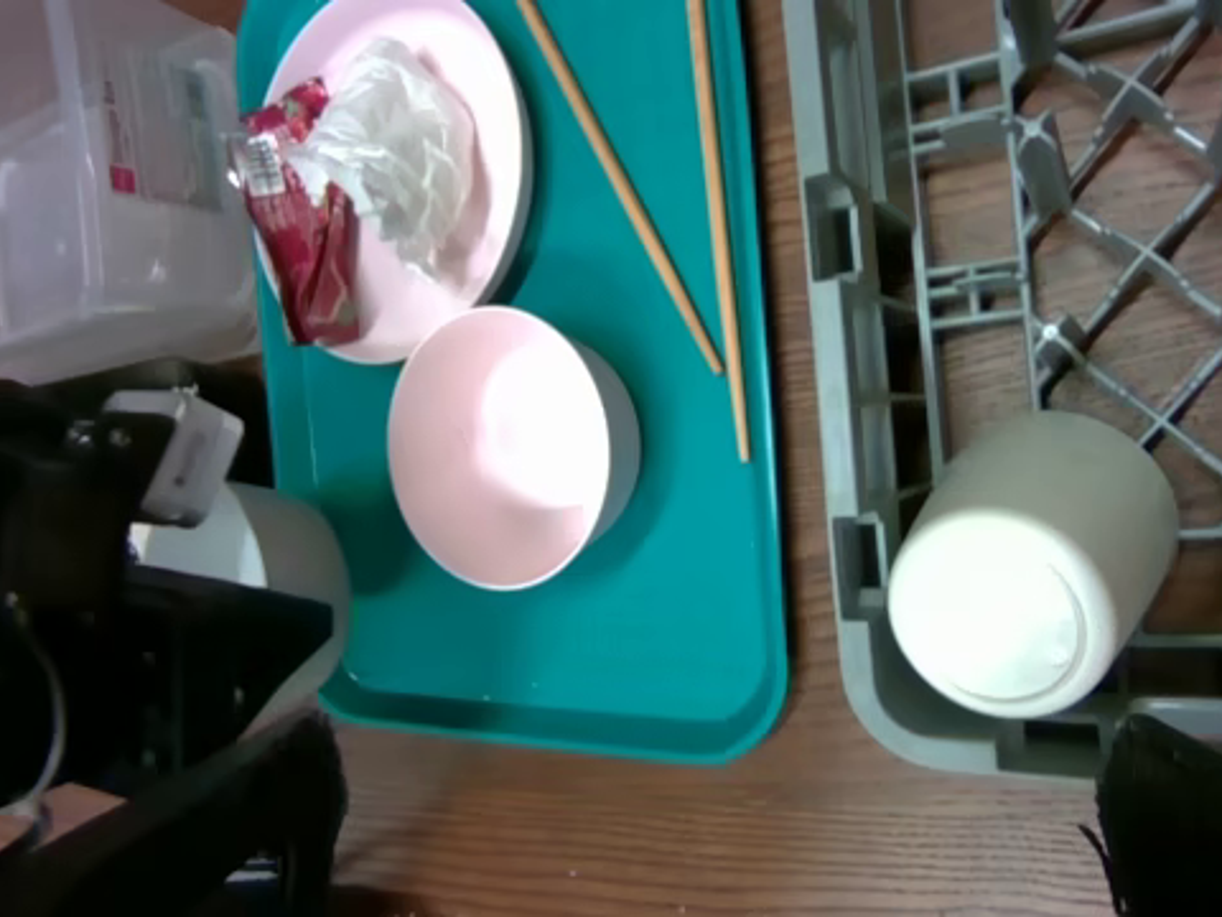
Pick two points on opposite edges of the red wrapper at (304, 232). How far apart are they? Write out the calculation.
True span ≈ 12.9 cm
Endpoints: (276, 106), (330, 345)
Span in pixels = √((330 - 276)² + (345 - 106)²) = 245 px
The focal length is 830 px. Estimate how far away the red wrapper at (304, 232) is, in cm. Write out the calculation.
Depth = focal length × true span / span in pixels = 830 × 12.9 / 245 = 43.7 cm
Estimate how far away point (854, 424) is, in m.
0.229
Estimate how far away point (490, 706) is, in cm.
41.9
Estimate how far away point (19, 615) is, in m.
0.238
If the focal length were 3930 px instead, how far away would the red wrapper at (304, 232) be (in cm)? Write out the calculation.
Depth = focal length × true span / span in pixels = 3930 × 12.9 / 245 = 206.9 cm
